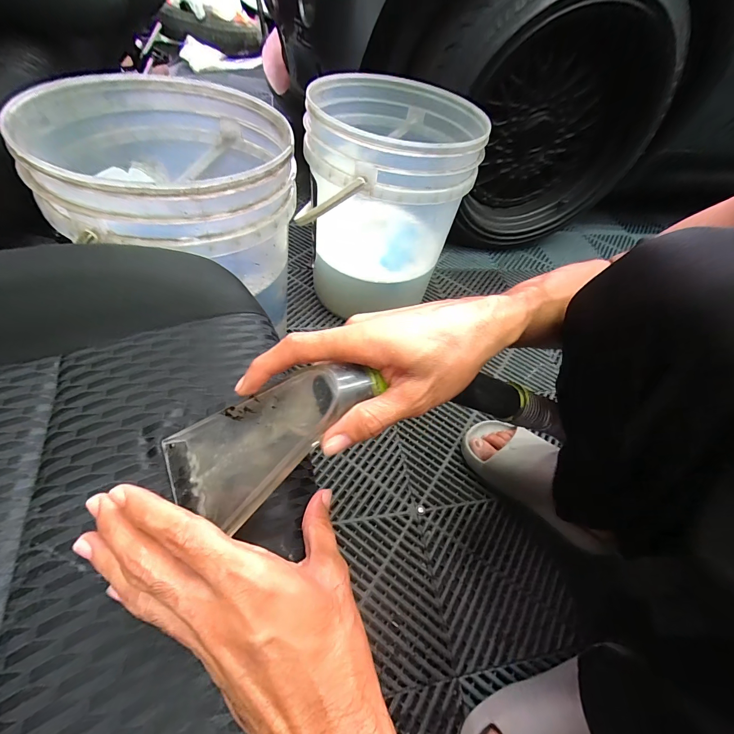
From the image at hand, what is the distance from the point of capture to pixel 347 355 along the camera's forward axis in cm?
22.3

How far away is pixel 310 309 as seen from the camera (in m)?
0.80

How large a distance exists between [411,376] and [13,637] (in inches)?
10.72

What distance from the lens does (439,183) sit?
1.742 ft

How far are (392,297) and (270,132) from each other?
350 mm

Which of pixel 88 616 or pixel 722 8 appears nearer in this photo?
pixel 88 616

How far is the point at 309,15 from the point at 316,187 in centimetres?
48.1

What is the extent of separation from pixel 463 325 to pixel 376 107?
66.7 cm

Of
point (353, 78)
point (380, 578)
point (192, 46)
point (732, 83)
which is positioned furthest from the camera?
point (192, 46)

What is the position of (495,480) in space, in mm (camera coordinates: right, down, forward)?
(213, 188, 579)

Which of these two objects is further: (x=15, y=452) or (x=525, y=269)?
(x=525, y=269)

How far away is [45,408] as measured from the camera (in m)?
0.28

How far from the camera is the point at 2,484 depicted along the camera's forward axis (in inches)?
9.50

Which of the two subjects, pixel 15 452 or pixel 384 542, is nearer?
pixel 15 452

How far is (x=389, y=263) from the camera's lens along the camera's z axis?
2.278 ft

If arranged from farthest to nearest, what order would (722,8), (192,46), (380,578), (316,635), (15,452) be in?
(192,46), (722,8), (380,578), (15,452), (316,635)

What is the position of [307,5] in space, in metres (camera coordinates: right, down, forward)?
(-0.123, -0.752, 0.727)

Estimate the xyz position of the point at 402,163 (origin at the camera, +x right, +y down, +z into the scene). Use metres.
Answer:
(0.050, -0.287, 0.494)

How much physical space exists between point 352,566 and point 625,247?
4.378 ft

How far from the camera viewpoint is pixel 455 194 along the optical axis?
0.56 metres

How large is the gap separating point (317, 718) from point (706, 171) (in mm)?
1590

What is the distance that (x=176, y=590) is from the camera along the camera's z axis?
0.17 m

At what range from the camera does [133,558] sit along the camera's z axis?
7.02 inches
